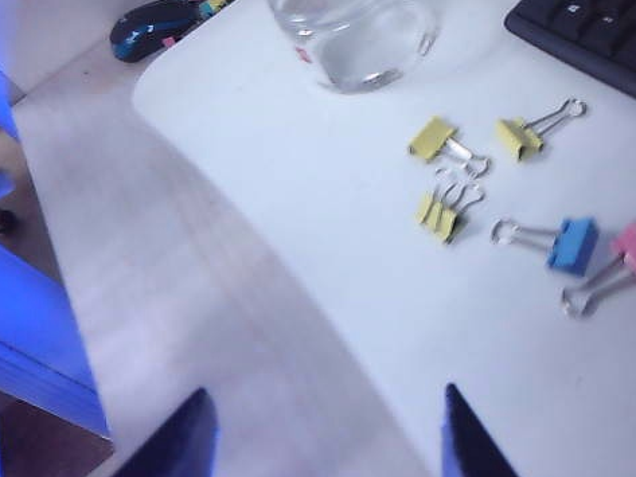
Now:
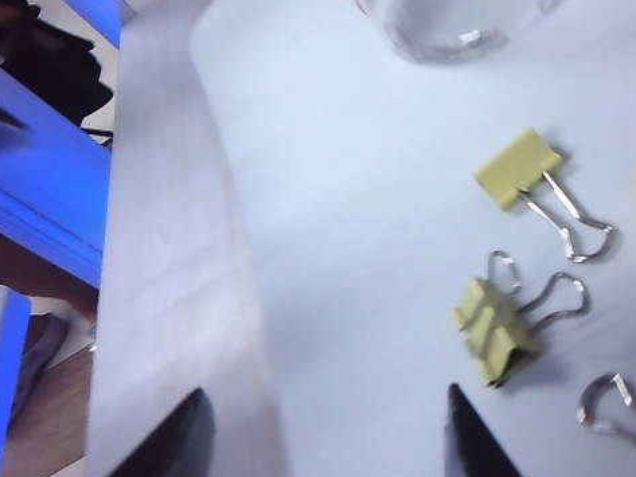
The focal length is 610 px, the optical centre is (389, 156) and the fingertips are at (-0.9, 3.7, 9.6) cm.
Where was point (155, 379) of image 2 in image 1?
[161, 358]
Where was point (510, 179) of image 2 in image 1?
[429, 144]
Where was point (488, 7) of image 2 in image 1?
[385, 55]
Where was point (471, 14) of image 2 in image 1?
[375, 60]
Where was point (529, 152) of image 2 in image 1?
[437, 128]
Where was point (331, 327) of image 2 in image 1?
[333, 245]
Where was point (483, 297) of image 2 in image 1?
[432, 202]
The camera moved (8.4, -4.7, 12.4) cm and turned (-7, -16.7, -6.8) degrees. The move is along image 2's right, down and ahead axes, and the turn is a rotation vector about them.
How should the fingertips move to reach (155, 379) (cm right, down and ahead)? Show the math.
Match in image 1: (161, 358)
Lens distortion: small
With the camera's turn undone = (161, 358) rotated by (7, 16.7, 6.8) degrees = (336, 252)
Disparity in x = 336 - 155 = 181 px
Pixels from centre = 336 - 389 = -53 px
Depth = (focal length * move right - pixels from centre * move ahead) / disparity = (610 * 8.4 - (-53) * 12.4) / 181 = (5124 - (-657.2)) / 181 = 5781.2 / 181 = 31.9 cm
Right of the camera = (x - centre x) * depth / focal length = (155 - 389) * 31.9 / 610 = -12.2 cm
Down from the camera = (y - centre y) * depth / focal length = (379 - 156) * 31.9 / 610 = 11.7 cm
Offset = (right, down, depth) - fingertips = (-12.2, 11.7, 31.9) - (-0.9, 3.7, 9.6) = (-11.3, 8.0, 22.3) cm
Is that point where the fingertips would close? no
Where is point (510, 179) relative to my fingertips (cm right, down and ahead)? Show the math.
Match in image 1: (429, 144)
Lens distortion: small
With the camera's turn undone = (429, 144) rotated by (7, 16.7, 6.8) degrees = (624, 82)
Disparity in x = 624 - 510 = 114 px
Pixels from centre = 624 - 389 = 235 px
Depth = (focal length * move right - pixels from centre * move ahead) / disparity = (610 * 8.4 - 235 * 12.4) / 114 = (5124 - 2914) / 114 = 2210 / 114 = 19.4 cm
Right of the camera = (x - centre x) * depth / focal length = (510 - 389) * 19.4 / 610 = 3.8 cm
Down from the camera = (y - centre y) * depth / focal length = (179 - 156) * 19.4 / 610 = 0.7 cm
Offset = (right, down, depth) - fingertips = (3.8, 0.7, 19.4) - (-0.9, 3.7, 9.6) = (4.7, -3.0, 9.8) cm
Is that point where the fingertips would close? no
